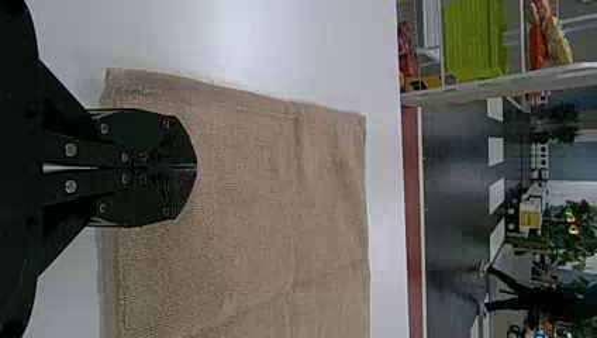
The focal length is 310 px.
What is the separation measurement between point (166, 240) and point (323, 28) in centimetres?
31.5

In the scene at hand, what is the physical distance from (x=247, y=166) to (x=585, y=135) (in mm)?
15078

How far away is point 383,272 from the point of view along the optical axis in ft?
1.592

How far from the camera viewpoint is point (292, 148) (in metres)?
0.330

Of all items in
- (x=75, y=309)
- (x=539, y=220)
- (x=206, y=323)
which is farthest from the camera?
(x=539, y=220)

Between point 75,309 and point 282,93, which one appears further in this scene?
point 282,93

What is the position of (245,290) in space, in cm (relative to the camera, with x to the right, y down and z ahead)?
(-4.9, 11.4, 28.1)

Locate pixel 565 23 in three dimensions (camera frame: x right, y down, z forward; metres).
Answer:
(1.221, -0.662, 1.385)

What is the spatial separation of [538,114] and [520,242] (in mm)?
7227

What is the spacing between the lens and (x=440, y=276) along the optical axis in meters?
3.413

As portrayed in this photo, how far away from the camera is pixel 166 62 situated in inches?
9.71

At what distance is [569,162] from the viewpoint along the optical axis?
11.121 metres

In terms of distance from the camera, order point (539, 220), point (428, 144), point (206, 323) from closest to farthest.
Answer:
point (206, 323)
point (428, 144)
point (539, 220)

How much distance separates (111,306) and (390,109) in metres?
0.463

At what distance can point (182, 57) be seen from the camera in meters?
0.257

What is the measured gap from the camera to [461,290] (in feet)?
13.608

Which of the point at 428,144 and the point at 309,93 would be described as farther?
the point at 428,144

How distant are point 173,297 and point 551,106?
49.887 ft

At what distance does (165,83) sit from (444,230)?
386.5cm

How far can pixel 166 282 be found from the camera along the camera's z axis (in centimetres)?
22.7

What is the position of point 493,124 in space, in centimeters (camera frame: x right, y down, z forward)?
(407.6, -90.1, 632.7)

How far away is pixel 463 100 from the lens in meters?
2.428
